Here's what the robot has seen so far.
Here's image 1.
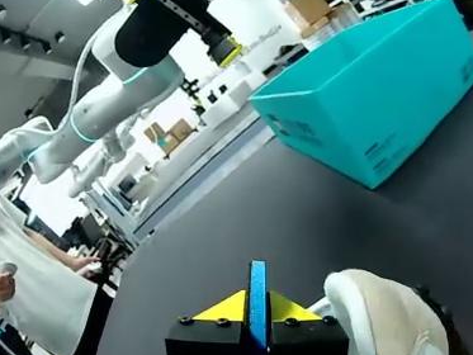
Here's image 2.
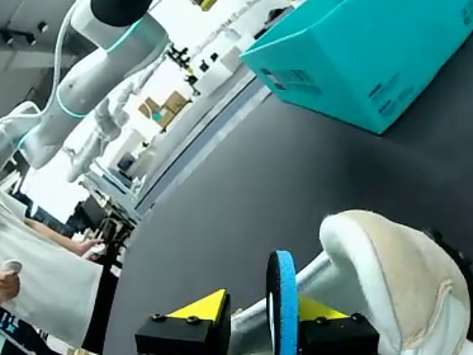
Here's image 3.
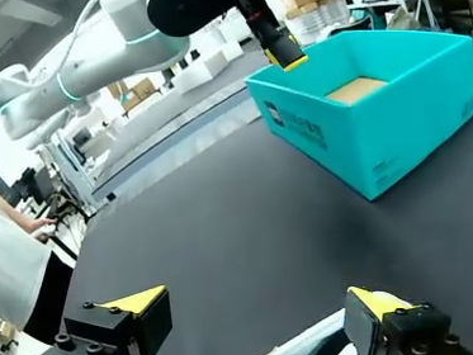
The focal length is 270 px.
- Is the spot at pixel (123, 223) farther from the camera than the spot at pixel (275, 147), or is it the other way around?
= spot at pixel (123, 223)
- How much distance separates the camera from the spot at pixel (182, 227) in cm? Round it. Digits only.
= 49
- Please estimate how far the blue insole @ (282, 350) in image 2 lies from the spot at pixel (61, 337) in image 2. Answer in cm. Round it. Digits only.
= 108
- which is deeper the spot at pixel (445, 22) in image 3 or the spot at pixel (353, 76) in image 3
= spot at pixel (445, 22) in image 3
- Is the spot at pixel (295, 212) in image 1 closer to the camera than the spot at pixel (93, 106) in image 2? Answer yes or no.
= Yes.
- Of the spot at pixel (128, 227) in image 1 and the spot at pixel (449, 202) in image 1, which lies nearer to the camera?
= spot at pixel (449, 202) in image 1
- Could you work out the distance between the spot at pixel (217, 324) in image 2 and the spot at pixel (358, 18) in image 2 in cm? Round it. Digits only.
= 27
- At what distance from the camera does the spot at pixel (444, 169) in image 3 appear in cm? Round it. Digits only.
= 28
